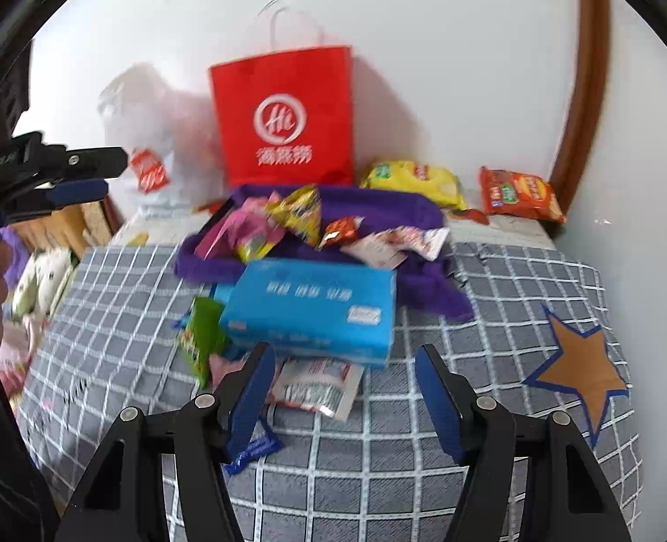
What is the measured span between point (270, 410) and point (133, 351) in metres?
0.199

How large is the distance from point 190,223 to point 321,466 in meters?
0.453

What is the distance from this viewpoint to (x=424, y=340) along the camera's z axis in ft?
0.880

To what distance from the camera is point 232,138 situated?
1.375 ft

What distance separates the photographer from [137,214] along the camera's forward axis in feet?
1.684

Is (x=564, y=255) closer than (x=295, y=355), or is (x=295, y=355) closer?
(x=295, y=355)

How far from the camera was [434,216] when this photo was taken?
38.8 centimetres

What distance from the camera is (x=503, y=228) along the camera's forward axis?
0.417 metres

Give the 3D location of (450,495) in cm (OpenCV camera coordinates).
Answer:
(9.2, 18.2, 15.1)

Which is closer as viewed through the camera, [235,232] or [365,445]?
[365,445]

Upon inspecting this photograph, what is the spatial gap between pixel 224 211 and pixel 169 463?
38.4 cm

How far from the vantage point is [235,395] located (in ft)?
0.242

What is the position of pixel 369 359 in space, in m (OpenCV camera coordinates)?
(0.032, 0.080, 0.236)

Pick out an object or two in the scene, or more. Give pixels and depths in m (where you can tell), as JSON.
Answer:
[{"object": "brown star", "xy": [582, 368]}, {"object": "orange chip bag", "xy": [519, 194], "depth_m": 0.430}, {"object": "red paper bag", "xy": [290, 117], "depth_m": 0.385}, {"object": "blue box", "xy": [312, 304], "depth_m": 0.238}, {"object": "purple cloth tray", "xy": [384, 204], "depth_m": 0.436}, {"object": "yellow chip bag", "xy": [415, 184], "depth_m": 0.446}]

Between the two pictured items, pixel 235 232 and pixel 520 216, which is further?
pixel 520 216

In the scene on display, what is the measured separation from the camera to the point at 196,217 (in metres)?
0.474

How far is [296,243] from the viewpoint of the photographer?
386mm

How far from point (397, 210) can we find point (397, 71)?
268mm
